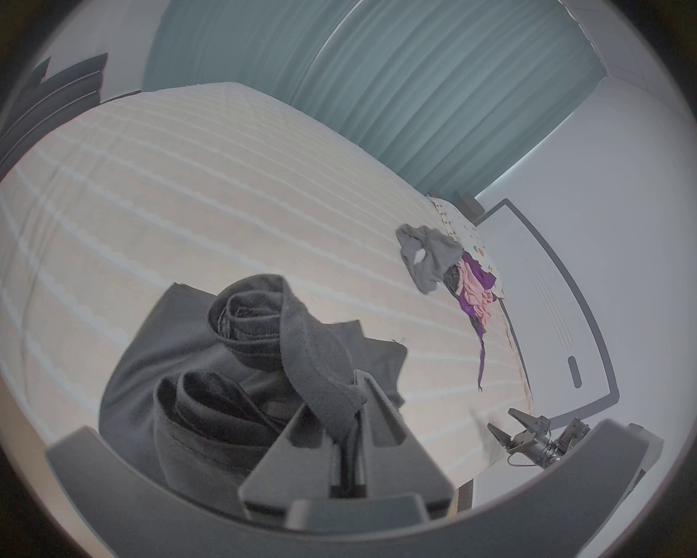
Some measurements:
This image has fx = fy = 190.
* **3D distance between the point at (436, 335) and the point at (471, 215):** 142 cm
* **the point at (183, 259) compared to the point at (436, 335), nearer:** the point at (183, 259)
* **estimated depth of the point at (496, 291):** 92 cm
